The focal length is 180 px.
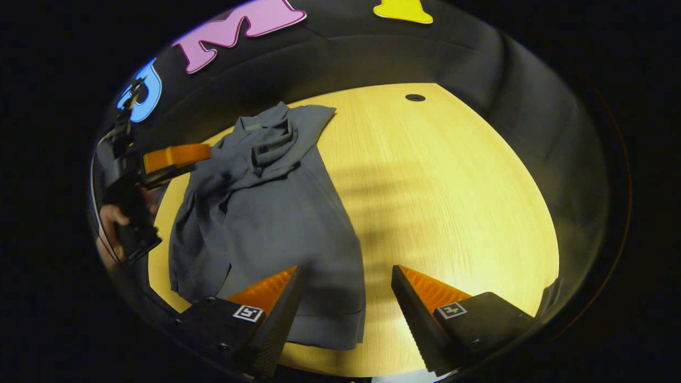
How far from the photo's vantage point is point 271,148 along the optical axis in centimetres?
28.1

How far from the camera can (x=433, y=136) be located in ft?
0.910

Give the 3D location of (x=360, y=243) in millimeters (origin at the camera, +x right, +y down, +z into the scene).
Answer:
(25, 73, 207)

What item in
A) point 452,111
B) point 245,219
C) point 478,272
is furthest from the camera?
point 452,111

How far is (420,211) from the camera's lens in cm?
20.9

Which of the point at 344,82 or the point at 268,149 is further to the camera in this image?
the point at 344,82

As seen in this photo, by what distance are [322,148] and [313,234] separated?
191 millimetres

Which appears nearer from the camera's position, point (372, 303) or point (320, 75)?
point (372, 303)

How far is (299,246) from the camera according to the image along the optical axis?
8.56 inches

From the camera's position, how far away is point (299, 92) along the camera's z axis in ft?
1.530

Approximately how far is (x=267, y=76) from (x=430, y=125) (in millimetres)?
462

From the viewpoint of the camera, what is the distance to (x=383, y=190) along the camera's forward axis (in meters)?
0.241

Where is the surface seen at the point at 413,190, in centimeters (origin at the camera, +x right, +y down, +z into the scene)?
(10.2, -0.1, 22.9)

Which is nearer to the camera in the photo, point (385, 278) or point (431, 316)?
point (431, 316)

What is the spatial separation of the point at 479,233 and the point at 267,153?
1.173 ft

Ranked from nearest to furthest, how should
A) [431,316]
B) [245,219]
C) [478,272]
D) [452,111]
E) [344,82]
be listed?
[431,316] < [478,272] < [245,219] < [452,111] < [344,82]

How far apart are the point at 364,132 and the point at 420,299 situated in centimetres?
32.0

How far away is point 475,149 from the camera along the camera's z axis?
0.237 metres

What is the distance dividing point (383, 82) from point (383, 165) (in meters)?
0.399

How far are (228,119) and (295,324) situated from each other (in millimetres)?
723

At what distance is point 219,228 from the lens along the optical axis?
246 mm

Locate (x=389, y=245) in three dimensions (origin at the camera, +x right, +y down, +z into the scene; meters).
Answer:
(0.060, 0.074, 0.196)

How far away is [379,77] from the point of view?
16.74 inches
